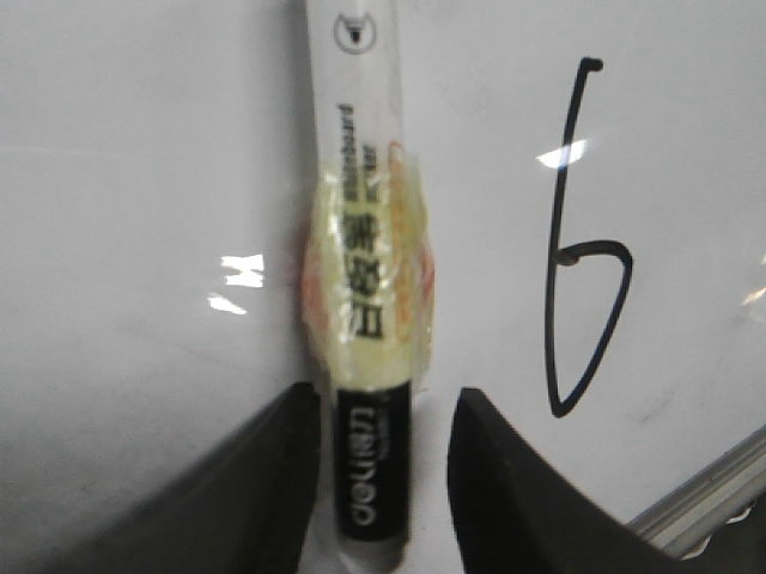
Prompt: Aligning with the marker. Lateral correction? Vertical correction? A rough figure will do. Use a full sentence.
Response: Before approaching the marker, the arm must first move 0 cm left and 4 cm up.

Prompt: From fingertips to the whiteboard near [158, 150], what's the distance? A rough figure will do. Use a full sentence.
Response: The Euclidean distance from the gripper fingertips to the whiteboard is 7 cm.

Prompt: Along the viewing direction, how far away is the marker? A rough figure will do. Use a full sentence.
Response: The marker lies at roughly 9 cm from the camera.

